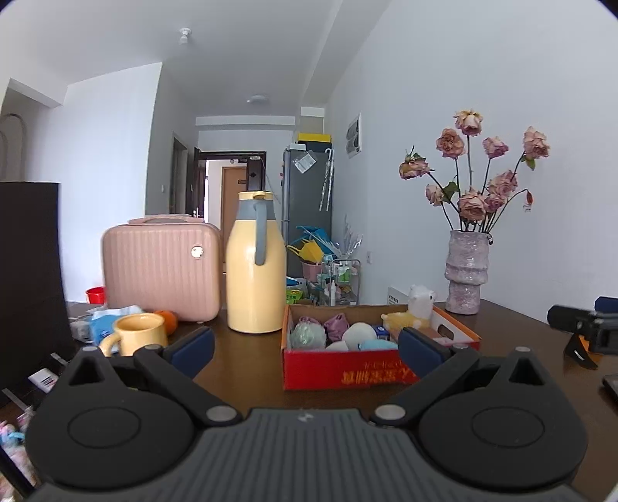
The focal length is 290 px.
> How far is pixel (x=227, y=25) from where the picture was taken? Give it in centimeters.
It's 183.9 cm away.
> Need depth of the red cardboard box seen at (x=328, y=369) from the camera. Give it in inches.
15.6 in, roughly.
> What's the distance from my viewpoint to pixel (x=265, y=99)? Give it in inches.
Maybe 143.2 in.
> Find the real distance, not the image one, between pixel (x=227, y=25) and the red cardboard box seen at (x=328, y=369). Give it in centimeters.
It's about 271.9 cm.
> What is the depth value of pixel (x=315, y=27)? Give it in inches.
Maybe 75.7 in.
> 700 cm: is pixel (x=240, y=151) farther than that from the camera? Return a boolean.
false
